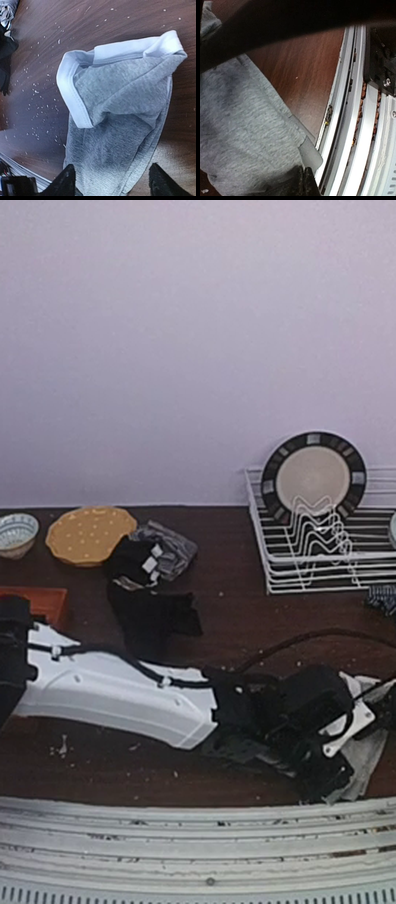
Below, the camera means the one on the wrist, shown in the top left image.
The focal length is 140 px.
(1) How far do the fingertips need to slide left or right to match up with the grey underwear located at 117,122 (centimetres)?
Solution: Right 0.4 cm
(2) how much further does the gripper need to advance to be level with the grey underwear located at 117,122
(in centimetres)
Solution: 3.8 cm
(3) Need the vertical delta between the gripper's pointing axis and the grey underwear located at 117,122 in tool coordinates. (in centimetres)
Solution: Up 1.9 cm
